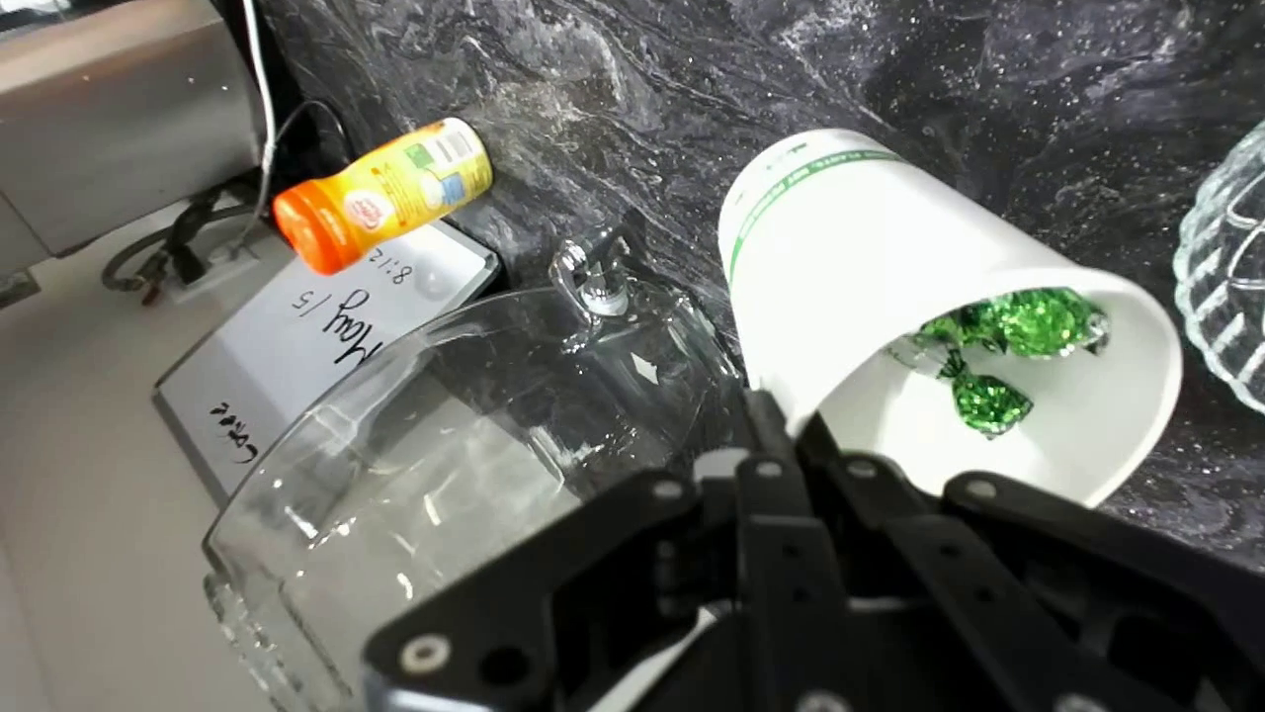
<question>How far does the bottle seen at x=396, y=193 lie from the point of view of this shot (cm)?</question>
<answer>59.6 centimeters.</answer>
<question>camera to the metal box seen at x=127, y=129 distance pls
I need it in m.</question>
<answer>0.851 meters.</answer>
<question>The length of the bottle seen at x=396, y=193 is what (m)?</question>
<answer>0.177 meters.</answer>
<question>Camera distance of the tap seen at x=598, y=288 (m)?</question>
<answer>0.493 meters.</answer>
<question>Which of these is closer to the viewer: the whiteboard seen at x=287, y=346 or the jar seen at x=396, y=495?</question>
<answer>The jar.</answer>
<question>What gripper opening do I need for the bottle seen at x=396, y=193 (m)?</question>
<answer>0.070 meters.</answer>
